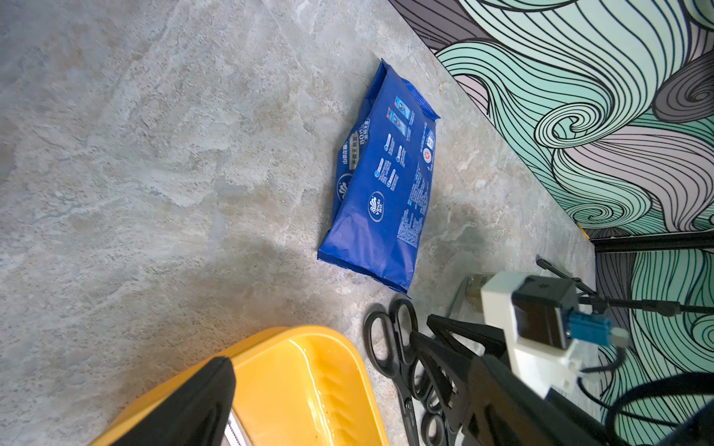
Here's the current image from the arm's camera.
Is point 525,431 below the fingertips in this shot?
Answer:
yes
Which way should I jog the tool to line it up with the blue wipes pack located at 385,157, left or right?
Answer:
right
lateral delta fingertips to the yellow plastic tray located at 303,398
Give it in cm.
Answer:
left: 4.1 centimeters
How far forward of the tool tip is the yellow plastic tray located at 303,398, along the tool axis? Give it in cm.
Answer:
roughly 6.6 centimeters
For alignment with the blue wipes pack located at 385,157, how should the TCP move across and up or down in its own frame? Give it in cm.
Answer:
right: 3.3 centimeters, up: 3.5 centimeters
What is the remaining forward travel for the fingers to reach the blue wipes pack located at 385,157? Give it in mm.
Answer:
roughly 187 millimeters
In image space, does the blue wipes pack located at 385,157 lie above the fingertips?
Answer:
yes
